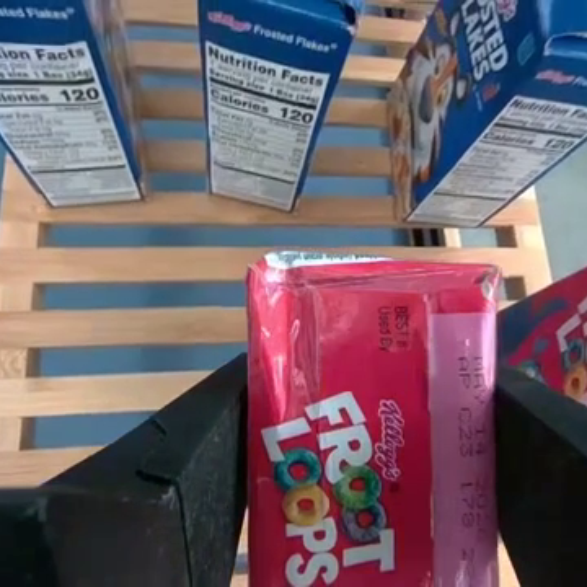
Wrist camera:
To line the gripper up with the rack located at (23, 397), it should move thirteen centimetres left and six centimetres down.
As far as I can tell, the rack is twenty-one centimetres from the camera.
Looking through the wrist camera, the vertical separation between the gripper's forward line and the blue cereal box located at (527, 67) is six centimetres up.
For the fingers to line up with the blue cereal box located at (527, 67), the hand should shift five centimetres right.
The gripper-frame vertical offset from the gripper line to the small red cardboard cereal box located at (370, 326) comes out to two centimetres up.
